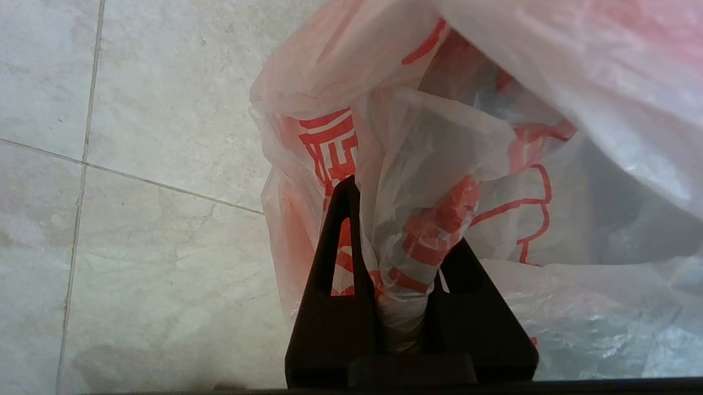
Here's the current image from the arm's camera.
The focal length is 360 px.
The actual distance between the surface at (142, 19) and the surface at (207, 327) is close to 32.4 centimeters.
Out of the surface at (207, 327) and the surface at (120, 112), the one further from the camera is the surface at (207, 327).
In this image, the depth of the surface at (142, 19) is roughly 27.2 centimeters.
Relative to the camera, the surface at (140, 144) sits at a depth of 31.4 centimeters.
